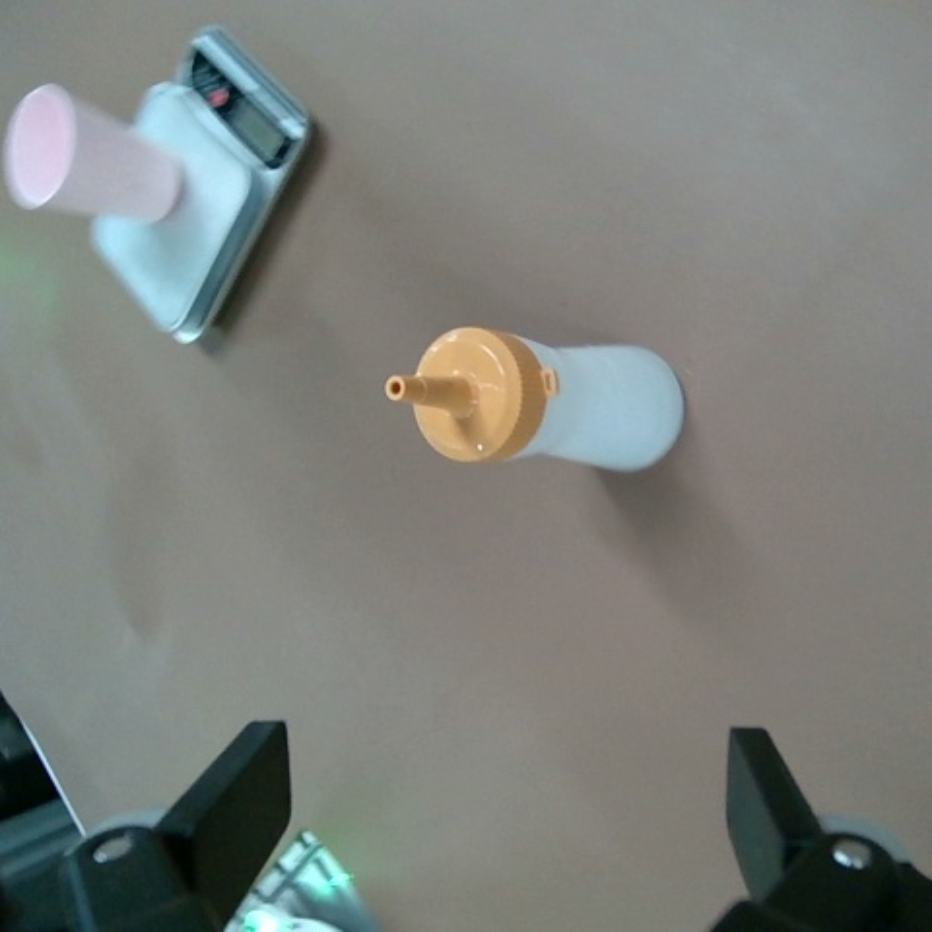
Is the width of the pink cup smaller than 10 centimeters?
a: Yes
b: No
a: Yes
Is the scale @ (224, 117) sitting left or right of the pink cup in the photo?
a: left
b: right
b: right
